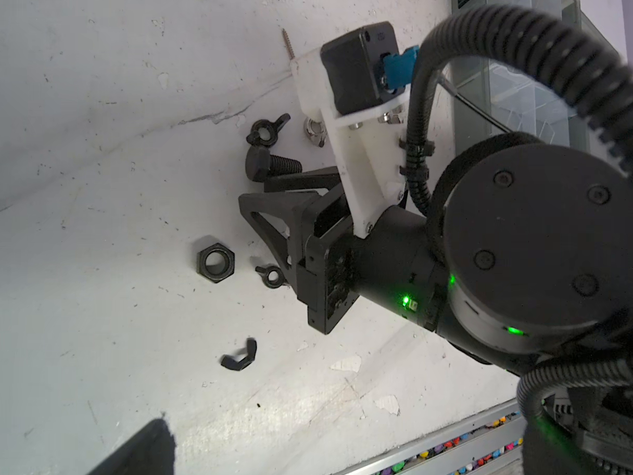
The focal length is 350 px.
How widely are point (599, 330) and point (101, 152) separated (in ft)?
0.895

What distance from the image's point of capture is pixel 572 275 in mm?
94

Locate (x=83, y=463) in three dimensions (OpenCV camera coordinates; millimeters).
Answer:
(-136, 125, 224)

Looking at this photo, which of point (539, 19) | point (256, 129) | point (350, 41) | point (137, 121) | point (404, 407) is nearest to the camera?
point (539, 19)

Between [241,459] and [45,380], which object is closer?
[45,380]

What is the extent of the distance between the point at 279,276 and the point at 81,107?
16.3cm

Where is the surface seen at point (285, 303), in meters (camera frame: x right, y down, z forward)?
(-0.023, 0.049, 0.282)

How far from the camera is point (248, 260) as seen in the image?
273mm

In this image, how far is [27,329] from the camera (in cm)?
21.9

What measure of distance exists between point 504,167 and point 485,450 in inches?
14.48

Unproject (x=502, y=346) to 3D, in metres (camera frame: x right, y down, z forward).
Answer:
(0.075, 0.041, 0.133)

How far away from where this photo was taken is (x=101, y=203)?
0.239m

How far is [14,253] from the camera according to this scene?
22.0 centimetres

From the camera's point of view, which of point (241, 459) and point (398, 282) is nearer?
point (398, 282)

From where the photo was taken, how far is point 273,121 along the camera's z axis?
29.1cm

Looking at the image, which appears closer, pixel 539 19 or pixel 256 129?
pixel 539 19

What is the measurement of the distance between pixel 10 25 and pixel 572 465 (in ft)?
1.068

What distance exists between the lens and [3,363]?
0.214m

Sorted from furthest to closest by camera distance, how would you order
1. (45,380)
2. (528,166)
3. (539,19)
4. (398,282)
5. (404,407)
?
(404,407), (45,380), (398,282), (528,166), (539,19)

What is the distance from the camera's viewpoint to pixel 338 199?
0.202 meters

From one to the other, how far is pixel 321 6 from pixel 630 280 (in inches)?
12.52

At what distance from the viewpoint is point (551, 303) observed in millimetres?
93

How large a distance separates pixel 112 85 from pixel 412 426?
1.147 ft
